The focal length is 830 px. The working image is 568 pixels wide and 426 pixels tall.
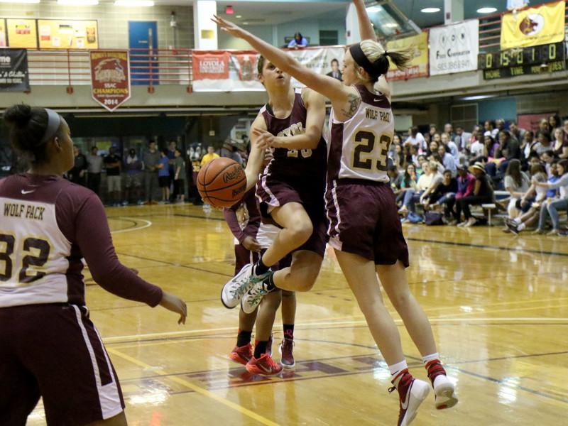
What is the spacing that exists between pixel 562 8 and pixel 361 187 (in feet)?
49.3

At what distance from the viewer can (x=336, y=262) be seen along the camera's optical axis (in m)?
11.2

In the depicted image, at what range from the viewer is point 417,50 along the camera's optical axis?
70.6ft

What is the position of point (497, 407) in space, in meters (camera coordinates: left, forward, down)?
(-1.14, 4.45, 1.04)

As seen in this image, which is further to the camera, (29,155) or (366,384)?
(366,384)

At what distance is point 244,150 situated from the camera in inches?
878

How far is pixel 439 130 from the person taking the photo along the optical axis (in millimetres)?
25939

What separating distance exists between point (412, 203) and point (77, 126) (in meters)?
12.7

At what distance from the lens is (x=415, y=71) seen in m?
22.0

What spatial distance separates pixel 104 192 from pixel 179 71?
4579mm

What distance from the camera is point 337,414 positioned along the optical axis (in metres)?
4.40

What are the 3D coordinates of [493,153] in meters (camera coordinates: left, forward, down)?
(-4.59, 18.31, -1.30)

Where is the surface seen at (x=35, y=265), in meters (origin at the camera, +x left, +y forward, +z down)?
(0.85, 2.83, 0.18)

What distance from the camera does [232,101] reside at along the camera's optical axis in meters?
24.5

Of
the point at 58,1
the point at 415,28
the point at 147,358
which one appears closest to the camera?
the point at 147,358

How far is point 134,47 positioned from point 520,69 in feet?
44.9

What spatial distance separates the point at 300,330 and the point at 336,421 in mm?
2493

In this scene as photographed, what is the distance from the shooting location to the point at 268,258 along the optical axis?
503cm

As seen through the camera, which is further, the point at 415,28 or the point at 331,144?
the point at 415,28

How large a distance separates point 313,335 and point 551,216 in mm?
8973

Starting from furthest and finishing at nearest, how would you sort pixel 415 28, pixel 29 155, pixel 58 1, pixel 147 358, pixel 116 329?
pixel 58 1 → pixel 415 28 → pixel 116 329 → pixel 147 358 → pixel 29 155

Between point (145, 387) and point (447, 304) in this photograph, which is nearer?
point (145, 387)

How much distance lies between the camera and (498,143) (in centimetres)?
1826
